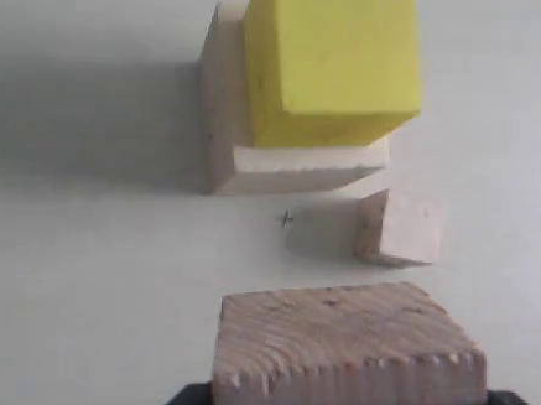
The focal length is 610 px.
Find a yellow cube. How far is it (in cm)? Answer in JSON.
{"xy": [332, 65], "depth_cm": 23.8}
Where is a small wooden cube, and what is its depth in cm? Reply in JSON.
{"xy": [348, 389], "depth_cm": 10.1}
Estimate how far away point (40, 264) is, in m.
0.327
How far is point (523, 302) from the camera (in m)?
0.436
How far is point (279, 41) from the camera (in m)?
0.232
